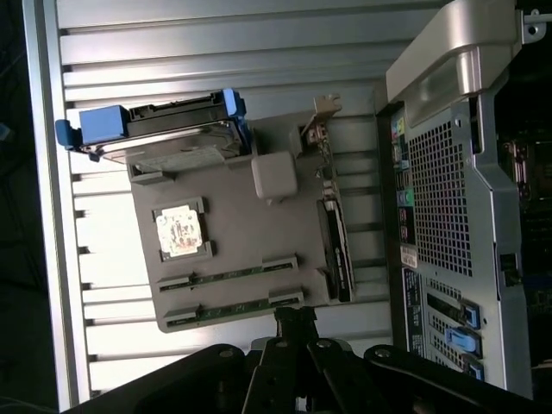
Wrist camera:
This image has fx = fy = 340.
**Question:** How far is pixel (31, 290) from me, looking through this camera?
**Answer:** It's about 1128 mm away.

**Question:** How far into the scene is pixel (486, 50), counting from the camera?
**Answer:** Roughly 205 mm.

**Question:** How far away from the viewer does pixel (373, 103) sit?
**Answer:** Roughly 366 mm.

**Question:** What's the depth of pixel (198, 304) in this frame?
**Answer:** About 360 mm from the camera.

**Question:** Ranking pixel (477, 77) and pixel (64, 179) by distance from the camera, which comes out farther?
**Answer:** Pixel (64, 179).

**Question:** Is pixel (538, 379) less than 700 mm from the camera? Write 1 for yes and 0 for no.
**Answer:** 1

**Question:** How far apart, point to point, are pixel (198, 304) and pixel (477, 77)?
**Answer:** Straight line: 314 mm.

